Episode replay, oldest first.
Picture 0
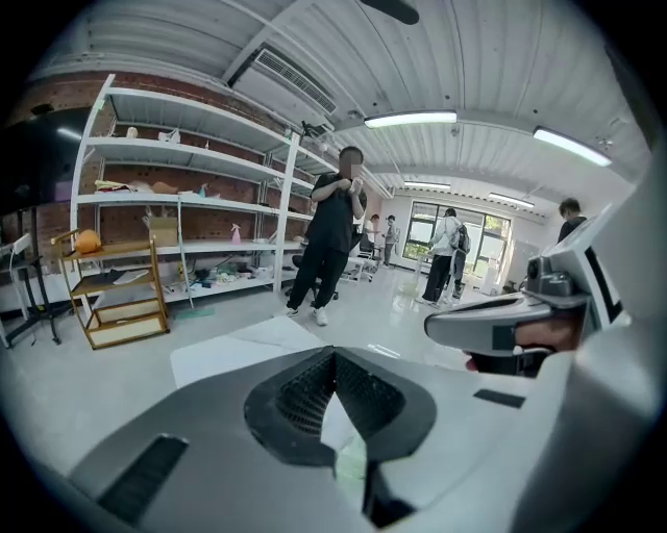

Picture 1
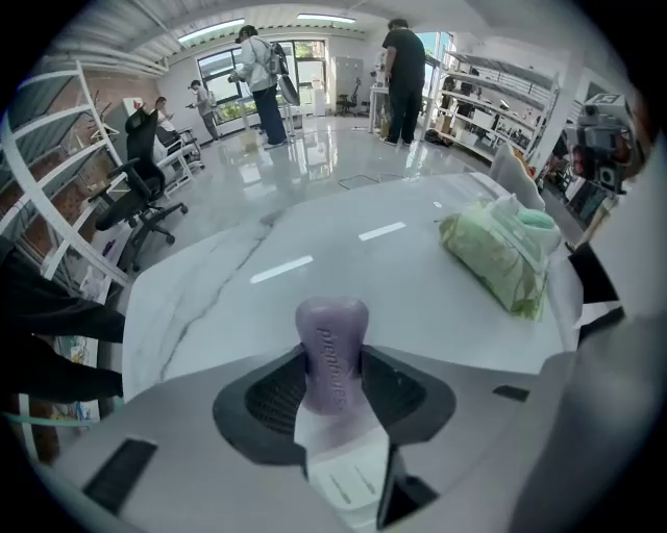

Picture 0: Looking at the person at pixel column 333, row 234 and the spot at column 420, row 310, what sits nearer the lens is the person at pixel column 333, row 234.
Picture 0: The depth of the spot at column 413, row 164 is 3.23 m.
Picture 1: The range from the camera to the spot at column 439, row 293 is 0.16 m.
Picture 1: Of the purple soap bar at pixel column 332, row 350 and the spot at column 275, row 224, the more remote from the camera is the spot at column 275, row 224.
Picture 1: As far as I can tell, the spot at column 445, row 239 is 0.19 m from the camera.
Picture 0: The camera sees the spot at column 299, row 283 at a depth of 1.33 m.
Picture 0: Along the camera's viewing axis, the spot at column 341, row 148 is 2.57 m out.
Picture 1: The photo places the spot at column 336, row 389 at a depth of 0.09 m.
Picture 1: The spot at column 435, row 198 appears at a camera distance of 0.27 m.
